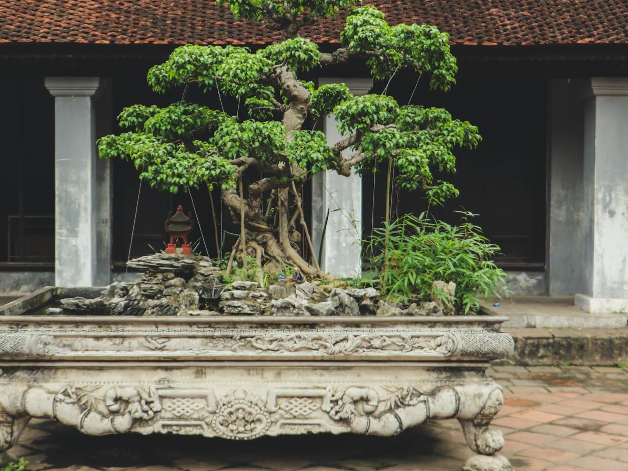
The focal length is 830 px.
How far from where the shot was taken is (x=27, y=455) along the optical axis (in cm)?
434

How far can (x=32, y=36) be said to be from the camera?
804 centimetres

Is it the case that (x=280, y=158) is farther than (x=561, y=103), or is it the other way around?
(x=561, y=103)

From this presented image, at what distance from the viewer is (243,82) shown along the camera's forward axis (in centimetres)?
499

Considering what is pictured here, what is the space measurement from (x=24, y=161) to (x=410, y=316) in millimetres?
7084

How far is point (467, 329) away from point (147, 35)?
5308mm

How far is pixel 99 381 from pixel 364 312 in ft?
5.15

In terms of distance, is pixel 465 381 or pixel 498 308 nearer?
pixel 465 381

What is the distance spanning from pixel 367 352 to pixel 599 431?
193cm

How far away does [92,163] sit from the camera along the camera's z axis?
904cm

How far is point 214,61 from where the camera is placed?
505 cm

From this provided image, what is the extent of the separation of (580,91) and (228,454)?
22.6 feet

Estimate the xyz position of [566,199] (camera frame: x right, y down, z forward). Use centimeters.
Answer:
(309, -44, 1040)

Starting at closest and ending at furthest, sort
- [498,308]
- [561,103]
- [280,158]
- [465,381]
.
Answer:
[465,381], [280,158], [498,308], [561,103]

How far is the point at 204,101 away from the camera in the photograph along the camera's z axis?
10120 mm

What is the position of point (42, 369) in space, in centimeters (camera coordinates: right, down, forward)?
(-132, 66, 398)

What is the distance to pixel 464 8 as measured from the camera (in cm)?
891

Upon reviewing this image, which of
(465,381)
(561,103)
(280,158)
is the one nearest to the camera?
(465,381)

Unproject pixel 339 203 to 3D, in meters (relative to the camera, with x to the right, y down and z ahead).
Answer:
(0.26, -0.34, 8.91)

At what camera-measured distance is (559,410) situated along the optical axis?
18.7 feet

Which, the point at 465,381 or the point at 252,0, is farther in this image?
the point at 252,0

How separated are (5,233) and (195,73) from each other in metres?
5.82

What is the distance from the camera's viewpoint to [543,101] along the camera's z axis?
34.2 ft
